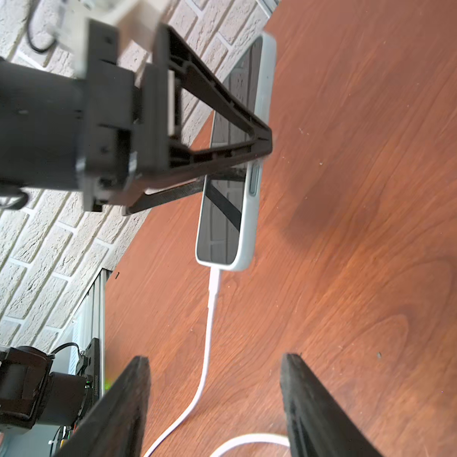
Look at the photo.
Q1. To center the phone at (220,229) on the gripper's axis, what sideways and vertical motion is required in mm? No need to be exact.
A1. Left: 0 millimeters / up: 2 millimeters.

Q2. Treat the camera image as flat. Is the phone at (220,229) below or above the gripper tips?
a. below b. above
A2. b.

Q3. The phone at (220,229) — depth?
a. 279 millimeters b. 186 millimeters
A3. b.

